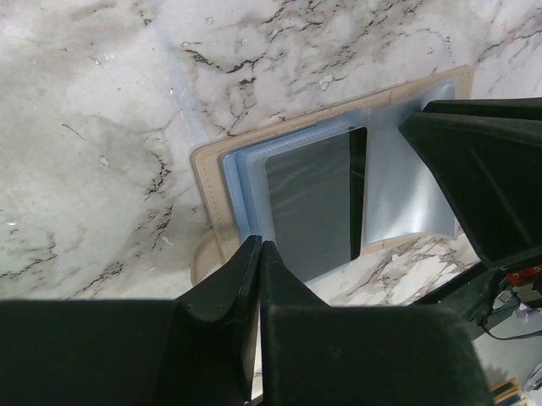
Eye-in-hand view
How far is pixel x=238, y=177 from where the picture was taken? 0.150 m
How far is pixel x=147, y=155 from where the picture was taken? 0.132 m
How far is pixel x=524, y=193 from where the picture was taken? 0.130 m
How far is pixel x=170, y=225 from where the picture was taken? 0.152 m
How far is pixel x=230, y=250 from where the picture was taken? 0.172 m
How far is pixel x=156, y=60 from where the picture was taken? 0.117 m
